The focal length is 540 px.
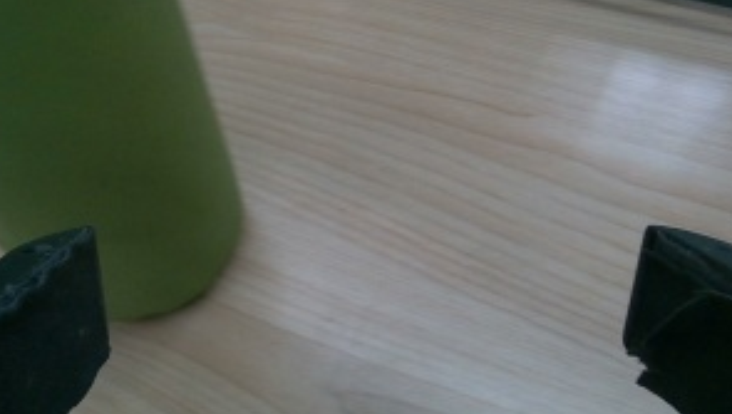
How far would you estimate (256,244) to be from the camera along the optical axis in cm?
18.2

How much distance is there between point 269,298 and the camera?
0.558 ft

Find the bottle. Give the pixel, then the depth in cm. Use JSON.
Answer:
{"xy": [28, 73], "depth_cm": 9.1}

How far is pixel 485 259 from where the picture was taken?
0.585 ft

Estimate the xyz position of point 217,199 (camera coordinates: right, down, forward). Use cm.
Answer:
(-4.3, -0.2, 15.4)

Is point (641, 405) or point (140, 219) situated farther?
point (641, 405)

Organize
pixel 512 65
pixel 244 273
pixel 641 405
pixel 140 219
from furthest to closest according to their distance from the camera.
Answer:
1. pixel 512 65
2. pixel 244 273
3. pixel 641 405
4. pixel 140 219

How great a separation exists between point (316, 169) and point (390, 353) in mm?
75

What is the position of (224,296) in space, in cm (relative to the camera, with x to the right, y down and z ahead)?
(-4.6, 2.9, 17.0)

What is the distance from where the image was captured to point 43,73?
0.092 m

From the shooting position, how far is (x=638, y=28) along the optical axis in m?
0.246

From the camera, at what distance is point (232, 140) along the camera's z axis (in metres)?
0.211

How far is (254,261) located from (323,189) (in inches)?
1.46

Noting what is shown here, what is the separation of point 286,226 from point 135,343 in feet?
0.202

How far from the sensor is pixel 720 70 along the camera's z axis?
229 millimetres

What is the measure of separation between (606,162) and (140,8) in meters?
0.165

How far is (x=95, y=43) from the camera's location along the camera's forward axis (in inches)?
3.81
